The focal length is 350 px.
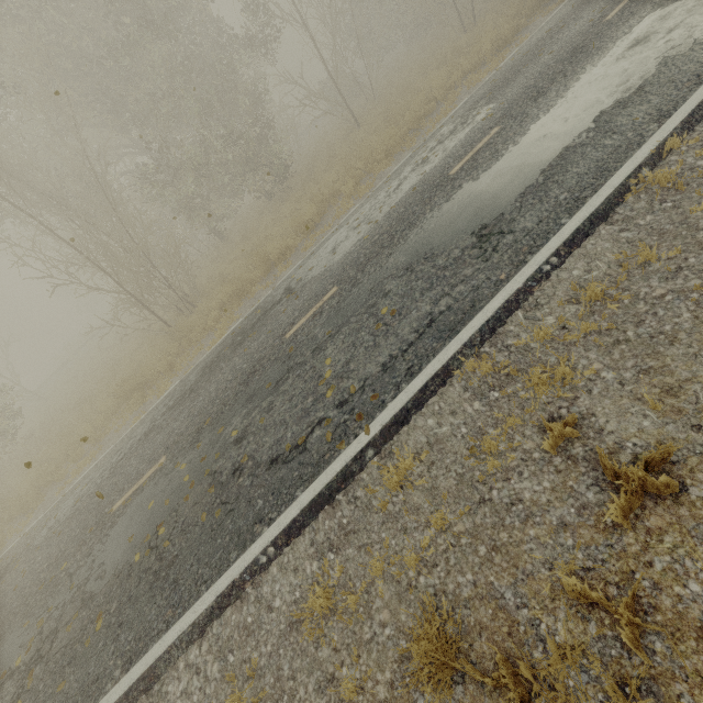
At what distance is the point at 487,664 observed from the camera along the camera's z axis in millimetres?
2494

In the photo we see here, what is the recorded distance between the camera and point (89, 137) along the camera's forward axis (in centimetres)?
1923

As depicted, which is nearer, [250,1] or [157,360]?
[157,360]

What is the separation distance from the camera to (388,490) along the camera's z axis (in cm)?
387

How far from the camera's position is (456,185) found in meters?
7.09

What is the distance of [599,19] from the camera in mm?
8094

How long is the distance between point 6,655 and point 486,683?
27.3 ft

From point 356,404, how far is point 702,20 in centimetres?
821

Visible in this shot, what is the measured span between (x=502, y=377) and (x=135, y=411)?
1185 centimetres

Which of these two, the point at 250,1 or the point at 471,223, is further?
the point at 250,1

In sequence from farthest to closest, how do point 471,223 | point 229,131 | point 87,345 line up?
point 87,345 → point 229,131 → point 471,223

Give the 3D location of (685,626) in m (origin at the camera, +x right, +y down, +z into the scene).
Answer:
(1.97, 1.62, 2.07)

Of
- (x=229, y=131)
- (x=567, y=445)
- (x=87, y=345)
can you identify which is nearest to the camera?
(x=567, y=445)

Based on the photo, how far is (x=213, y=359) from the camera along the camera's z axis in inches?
373

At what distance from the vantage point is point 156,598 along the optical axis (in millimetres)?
4758

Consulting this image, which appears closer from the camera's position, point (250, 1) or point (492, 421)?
point (492, 421)

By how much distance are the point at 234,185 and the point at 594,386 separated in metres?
21.5

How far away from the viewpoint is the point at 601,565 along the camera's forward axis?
8.07ft

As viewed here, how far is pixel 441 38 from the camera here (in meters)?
22.1

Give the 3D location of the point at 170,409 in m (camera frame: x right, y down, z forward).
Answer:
(-4.62, 1.47, 8.98)

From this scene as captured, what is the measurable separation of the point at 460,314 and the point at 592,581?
3098mm

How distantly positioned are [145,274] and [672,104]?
15.4 metres

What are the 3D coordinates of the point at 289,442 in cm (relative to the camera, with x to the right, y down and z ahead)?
(-91, 133, 514)
